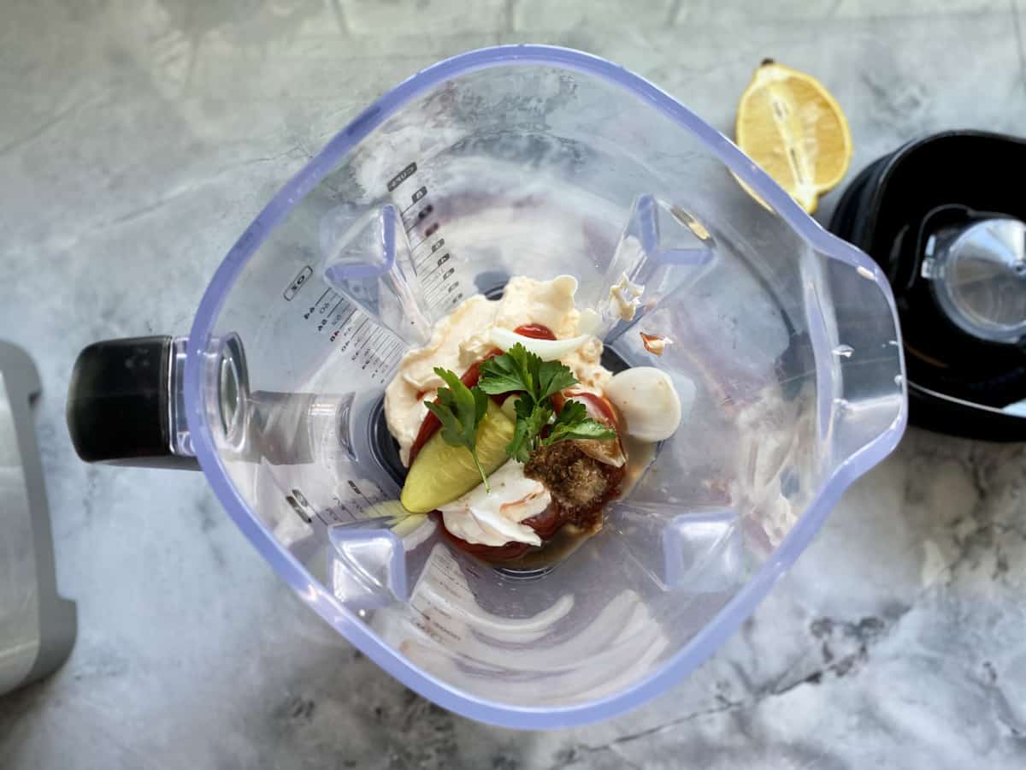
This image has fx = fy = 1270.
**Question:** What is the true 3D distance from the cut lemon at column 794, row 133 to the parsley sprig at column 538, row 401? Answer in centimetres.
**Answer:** 19.1 centimetres

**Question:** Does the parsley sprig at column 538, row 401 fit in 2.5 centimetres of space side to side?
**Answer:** no

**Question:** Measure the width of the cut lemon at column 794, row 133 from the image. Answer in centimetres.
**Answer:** 5.9 centimetres

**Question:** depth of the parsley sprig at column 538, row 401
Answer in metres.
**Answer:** 0.431 metres

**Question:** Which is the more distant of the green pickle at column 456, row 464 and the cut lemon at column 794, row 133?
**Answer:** the cut lemon

